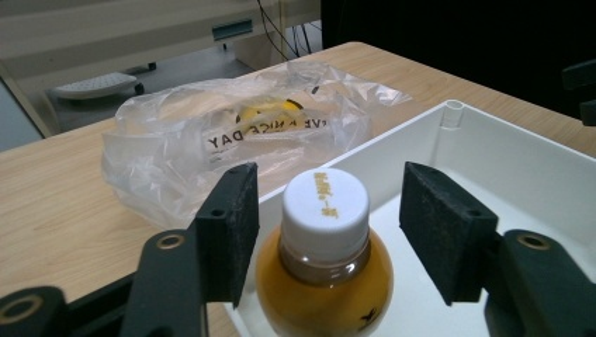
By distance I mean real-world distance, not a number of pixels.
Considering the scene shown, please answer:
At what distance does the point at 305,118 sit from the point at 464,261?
35.9cm

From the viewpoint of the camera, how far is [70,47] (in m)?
1.16

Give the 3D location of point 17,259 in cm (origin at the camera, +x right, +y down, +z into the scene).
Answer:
(-26.1, 8.4, 28.1)

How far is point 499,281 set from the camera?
6.5 centimetres

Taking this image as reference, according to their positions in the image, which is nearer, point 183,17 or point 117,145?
point 117,145

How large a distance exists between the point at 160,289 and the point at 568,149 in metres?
0.33

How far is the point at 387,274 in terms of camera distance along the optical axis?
0.10 metres

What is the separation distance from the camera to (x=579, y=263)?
0.846 feet

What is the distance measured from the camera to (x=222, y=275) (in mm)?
75

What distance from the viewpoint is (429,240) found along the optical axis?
0.09 m

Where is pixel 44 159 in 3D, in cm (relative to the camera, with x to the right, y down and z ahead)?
(-33.0, -1.2, 39.3)

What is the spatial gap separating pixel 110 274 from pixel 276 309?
0.737 ft

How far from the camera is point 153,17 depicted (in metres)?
1.28

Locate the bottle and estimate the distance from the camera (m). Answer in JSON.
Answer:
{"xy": [322, 259], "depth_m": 0.083}

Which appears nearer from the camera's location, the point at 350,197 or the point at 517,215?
the point at 350,197

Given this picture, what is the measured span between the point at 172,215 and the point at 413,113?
0.858 feet

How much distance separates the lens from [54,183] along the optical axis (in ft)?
1.18

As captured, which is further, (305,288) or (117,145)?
(117,145)
